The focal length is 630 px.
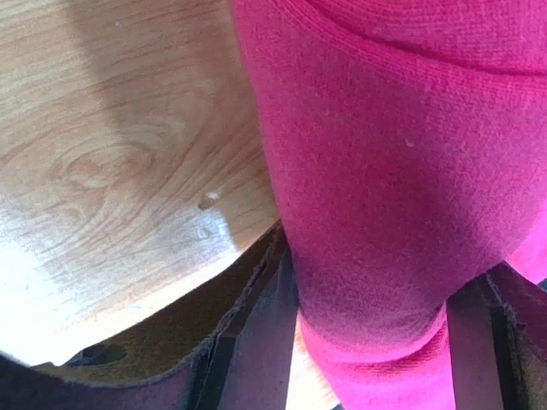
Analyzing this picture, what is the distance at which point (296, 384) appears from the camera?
0.739 ft

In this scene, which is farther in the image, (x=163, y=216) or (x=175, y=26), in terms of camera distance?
(x=163, y=216)

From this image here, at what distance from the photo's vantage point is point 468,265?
11.1cm

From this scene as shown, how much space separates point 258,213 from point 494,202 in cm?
6.5

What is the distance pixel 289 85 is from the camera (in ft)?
0.309

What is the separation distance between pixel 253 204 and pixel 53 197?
44 mm

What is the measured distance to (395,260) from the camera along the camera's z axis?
0.115m

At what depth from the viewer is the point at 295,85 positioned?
93 millimetres

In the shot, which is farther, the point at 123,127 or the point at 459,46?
the point at 123,127

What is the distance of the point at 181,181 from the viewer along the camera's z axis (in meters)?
0.133

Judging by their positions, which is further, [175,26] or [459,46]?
[175,26]

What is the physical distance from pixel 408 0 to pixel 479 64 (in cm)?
1.3

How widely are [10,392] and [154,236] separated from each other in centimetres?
10.1

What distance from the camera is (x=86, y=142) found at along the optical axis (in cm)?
11.6

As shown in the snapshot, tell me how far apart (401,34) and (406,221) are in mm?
36

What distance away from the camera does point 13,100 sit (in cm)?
10.4

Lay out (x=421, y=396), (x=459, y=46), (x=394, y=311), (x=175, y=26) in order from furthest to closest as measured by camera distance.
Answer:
1. (x=421, y=396)
2. (x=394, y=311)
3. (x=175, y=26)
4. (x=459, y=46)

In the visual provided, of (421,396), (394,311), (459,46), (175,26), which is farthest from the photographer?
(421,396)

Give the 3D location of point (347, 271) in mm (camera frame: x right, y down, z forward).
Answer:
(15, 13, 122)

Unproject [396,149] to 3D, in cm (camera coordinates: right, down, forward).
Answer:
(1.9, -0.8, 9.3)

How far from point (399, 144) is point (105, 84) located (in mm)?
51

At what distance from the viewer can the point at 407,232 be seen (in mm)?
108

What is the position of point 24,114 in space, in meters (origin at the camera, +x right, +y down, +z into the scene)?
(-0.039, -0.015, 0.106)
